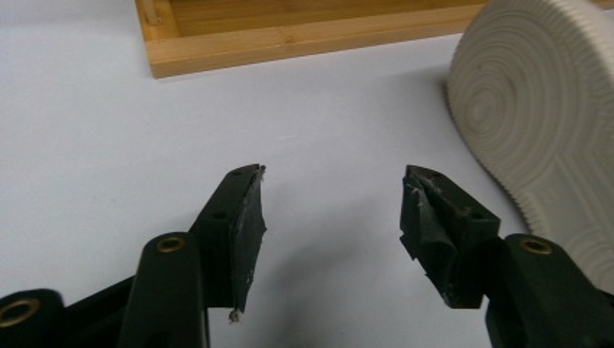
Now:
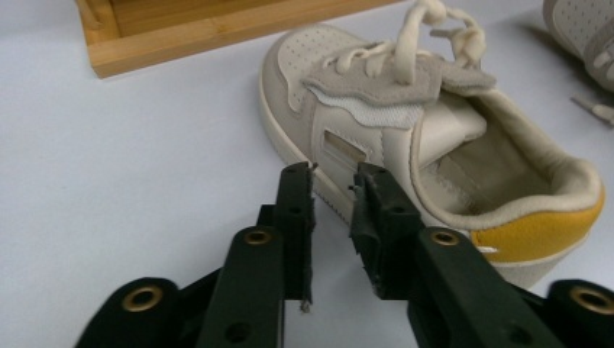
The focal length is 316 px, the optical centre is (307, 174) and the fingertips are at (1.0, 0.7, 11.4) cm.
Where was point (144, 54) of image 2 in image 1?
[205, 57]
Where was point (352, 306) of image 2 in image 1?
out of view
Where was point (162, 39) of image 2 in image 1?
[226, 44]
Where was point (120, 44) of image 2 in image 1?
[180, 43]
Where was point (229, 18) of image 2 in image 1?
[299, 28]
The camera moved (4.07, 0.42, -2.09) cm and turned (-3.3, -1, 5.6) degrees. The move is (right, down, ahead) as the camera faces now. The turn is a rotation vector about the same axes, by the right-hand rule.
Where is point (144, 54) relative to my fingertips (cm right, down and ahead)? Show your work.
Match in image 1: (205, 57)
Lens distortion: small
Without the rotation = (205, 57) rotated by (3.3, 1, -5.6) degrees = (197, 47)
Disparity in x = 197 - 144 = 53 px
Pixels from centre = 197 - 307 = -110 px
Depth = (focal length × move right - pixels from centre × move ahead) / disparity = (316 × 4.07 - (-110) × (-2.09)) / 53 = (1286.12 - 229.9) / 53 = 1056.22 / 53 = 19.9 cm
Right of the camera = (x - centre x) × depth / focal length = (144 - 307) × 19.9 / 316 = -10.3 cm
Down from the camera = (y - centre y) × depth / focal length = (54 - 174) × 19.9 / 316 = -7.6 cm
Offset = (right, down, depth) - fingertips = (-10.3, -7.6, 19.9) - (1.0, 0.7, 11.4) = (-11.3, -8.3, 8.5) cm
Between the fingers? no
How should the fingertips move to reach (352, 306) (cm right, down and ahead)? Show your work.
Match in image 1: out of view, so can't triangulate
Depth ≈ 12.9 cm
Right of the camera = (x - centre x) × depth / focal length = (352 - 307) × 12.9 / 316 = 1.8 cm
Down from the camera = (y - centre y) × depth / focal length = (306 - 174) × 12.9 / 316 = 5.4 cm
Offset = (right, down, depth) - fingertips = (1.8, 5.4, 12.9) - (1.0, 0.7, 11.4) = (0.8, 4.7, 1.5) cm
Between the fingers? no
